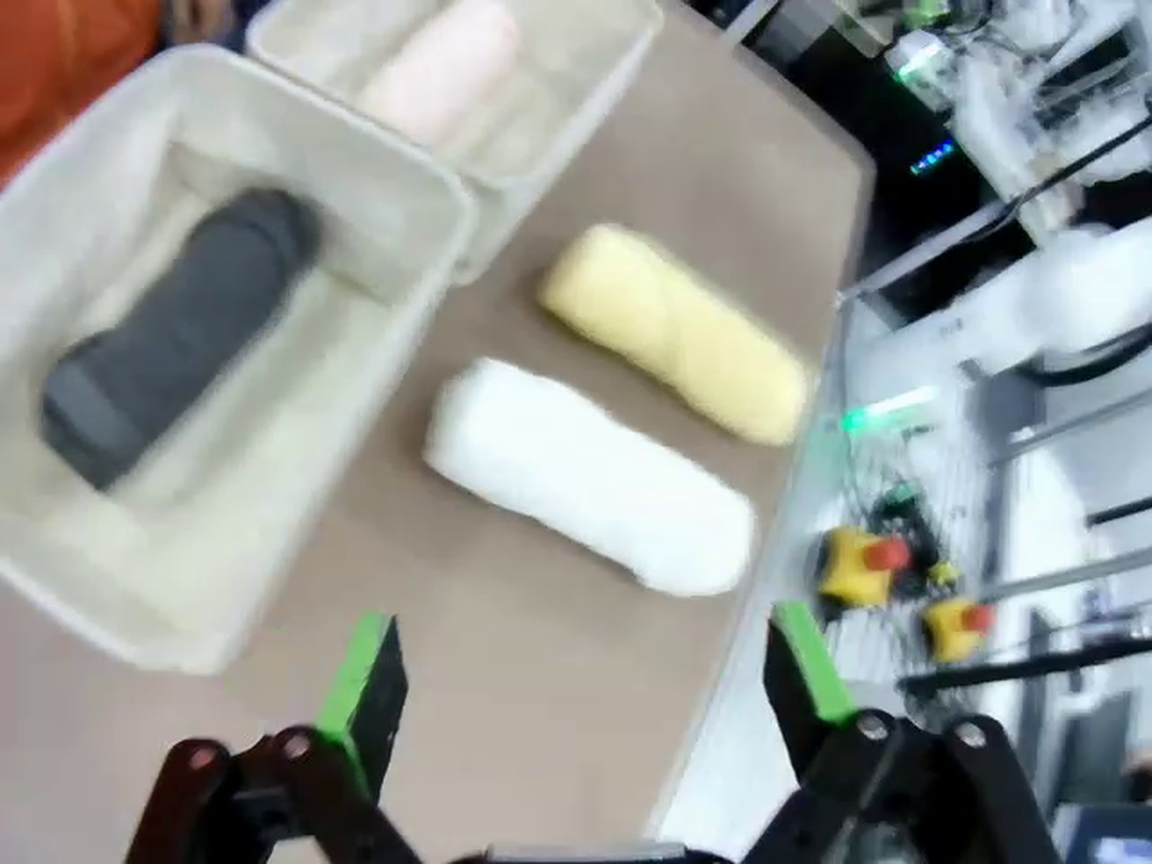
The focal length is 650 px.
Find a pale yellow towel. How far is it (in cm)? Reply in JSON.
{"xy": [675, 335], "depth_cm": 46.1}
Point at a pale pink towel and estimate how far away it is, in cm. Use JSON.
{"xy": [443, 63], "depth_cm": 42.7}
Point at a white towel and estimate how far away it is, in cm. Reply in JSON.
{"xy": [587, 476], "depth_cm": 38.3}
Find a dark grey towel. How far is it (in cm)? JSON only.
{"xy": [179, 335], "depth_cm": 30.1}
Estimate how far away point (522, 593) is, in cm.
42.0
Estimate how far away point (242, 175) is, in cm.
35.8
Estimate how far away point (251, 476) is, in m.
0.359
